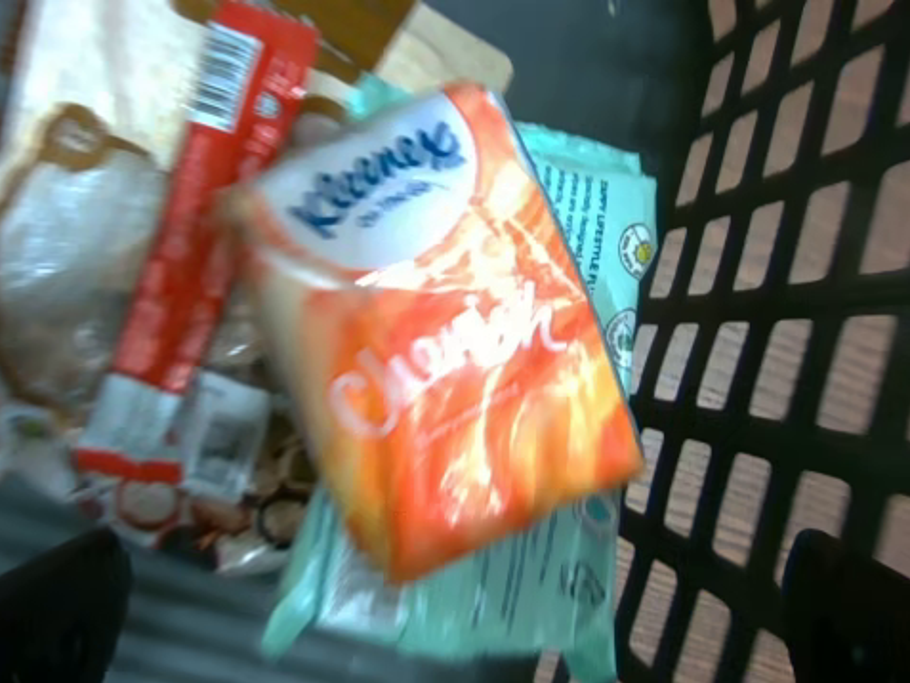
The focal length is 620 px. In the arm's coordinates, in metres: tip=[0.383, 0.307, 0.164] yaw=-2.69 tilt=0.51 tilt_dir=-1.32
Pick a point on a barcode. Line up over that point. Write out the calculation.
Barcode: at (235, 48)
Where the gripper would land: (435, 549)
Gap right in the image ≈ -0.056 m
Gap up in the image ≈ 0.132 m
Image right, in the arm's axes = (cos(yaw), sin(yaw)) = (cos(-2.69), sin(-2.69)) = (-0.900, -0.436)
Image up, in the arm's axes = (-sin(yaw), cos(yaw)) = (0.436, -0.900)
Move = gap right × image right + gap up × image up = -0.056 × (-0.900, -0.436) + 0.132 × (0.436, -0.900) = (0.108, -0.094) m
New position = tip + move = (0.383, 0.307) + (0.108, -0.094) = (0.491, 0.213) m
Distance to move = √(0.108² + (-0.094)²) = 0.143 m
Already lined up (within 0.02 m)? 0.143 ≥ 0.02, so no
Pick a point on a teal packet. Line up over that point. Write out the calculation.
Teal packet: at (517, 600)
Where the gripper would land: (435, 549)
Gap right in the image ≈ 0.022 m
Gap up in the image ≈ -0.022 m
Image right, in the arm's axes = (cos(yaw), sin(yaw)) = (cos(-2.69), sin(-2.69)) = (-0.900, -0.436)
Image up, in the arm's axes = (-sin(yaw), cos(yaw)) = (0.436, -0.900)
Move = gap right × image right + gap up × image up = 0.022 × (-0.900, -0.436) + (-0.022) × (0.436, -0.900) = (-0.029, 0.010) m
New position = tip + move = (0.383, 0.307) + (-0.029, 0.010) = (0.354, 0.317) m
Distance to move = √((-0.029)² + 0.010²) = 0.031 m
Already lined up (within 0.02 m)? 0.031 ≥ 0.02, so no
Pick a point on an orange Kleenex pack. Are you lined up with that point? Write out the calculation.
Orange Kleenex pack: at (409, 269)
Where the gripper would land: (435, 549)
Gap right in the image ≈ -0.005 m
Gap up in the image ≈ 0.047 m
Image right, in the arm's axes = (cos(yaw), sin(yaw)) = (cos(-2.69), sin(-2.69)) = (-0.900, -0.436)
Image up, in the arm's axes = (-sin(yaw), cos(yaw)) = (0.436, -0.900)
Move = gap right × image right + gap up × image up = -0.005 × (-0.900, -0.436) + 0.047 × (0.436, -0.900) = (0.025, -0.040) m
New position = tip + move = (0.383, 0.307) + (0.025, -0.040) = (0.408, 0.267) m
Distance to move = √(0.025² + (-0.040)²) = 0.047 m
Lined up (within 0.02 m)? 0.047 ≥ 0.02, so no
